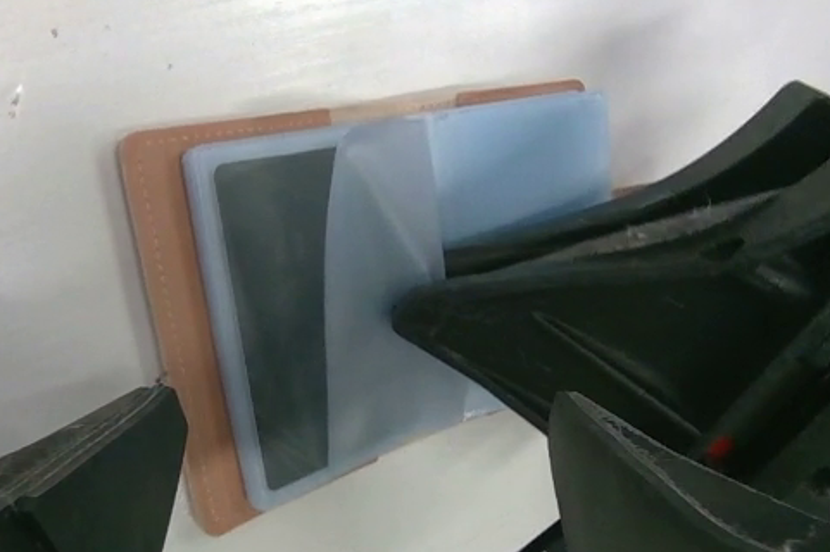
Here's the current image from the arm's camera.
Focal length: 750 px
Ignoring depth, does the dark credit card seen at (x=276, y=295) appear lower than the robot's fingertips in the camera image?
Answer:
No.
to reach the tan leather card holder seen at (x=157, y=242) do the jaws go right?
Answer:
No.
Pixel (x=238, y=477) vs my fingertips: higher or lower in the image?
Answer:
Lower.
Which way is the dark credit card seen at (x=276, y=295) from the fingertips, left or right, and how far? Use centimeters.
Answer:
2.4 centimeters to the left.
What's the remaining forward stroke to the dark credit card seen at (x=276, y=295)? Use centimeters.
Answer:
4.5 centimeters.
